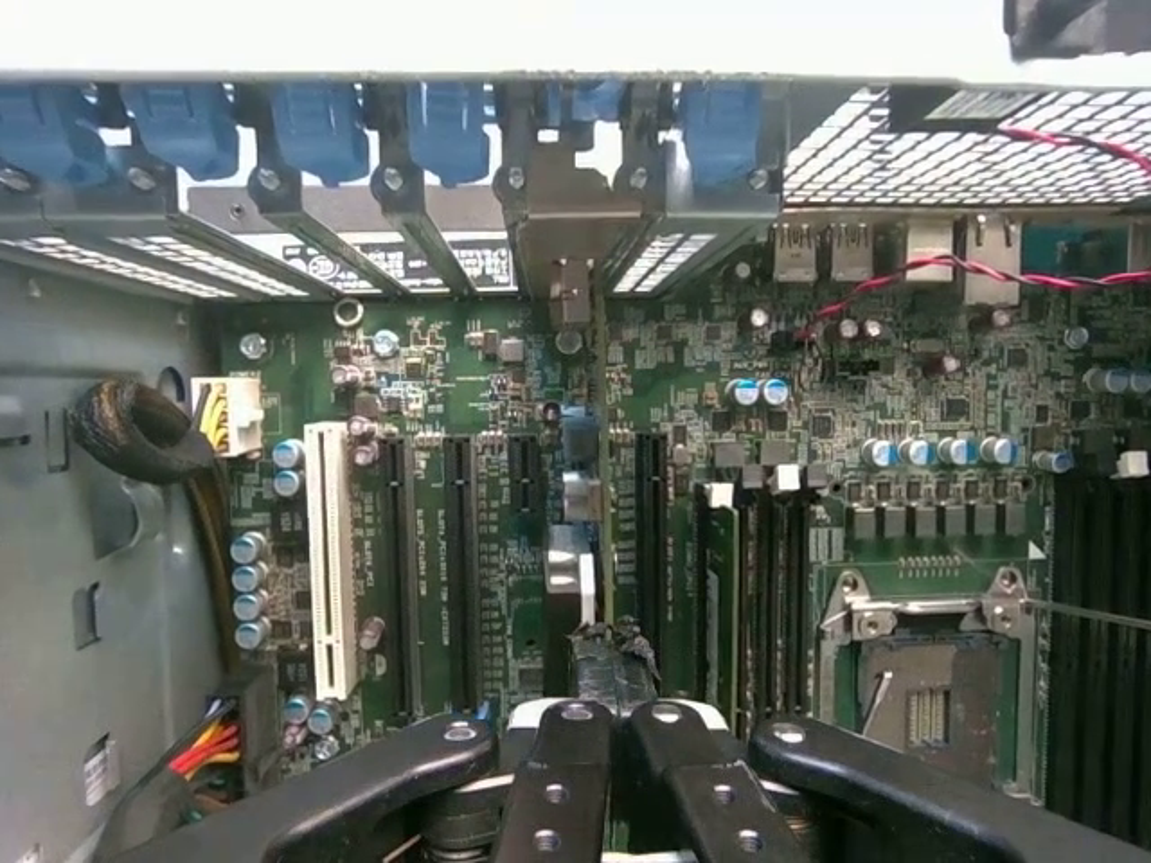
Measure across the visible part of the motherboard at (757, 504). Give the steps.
Real size ≈ 27.3 cm
Opposite edges: (233, 485), (1051, 516)
Size in the image = √((1051 − 233)² + (516 − 485)²) = 819 px
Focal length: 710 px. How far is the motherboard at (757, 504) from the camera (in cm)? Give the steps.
Distance from the camera = focal length × real size / size in the image = 710 × 27.3 / 819 = 23.7 cm
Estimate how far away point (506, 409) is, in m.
0.229
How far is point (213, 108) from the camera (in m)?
0.104
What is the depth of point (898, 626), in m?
0.238
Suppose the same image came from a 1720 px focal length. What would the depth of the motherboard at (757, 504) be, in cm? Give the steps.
Distance from the camera = focal length × real size / size in the image = 1720 × 27.3 / 819 = 57.3 cm
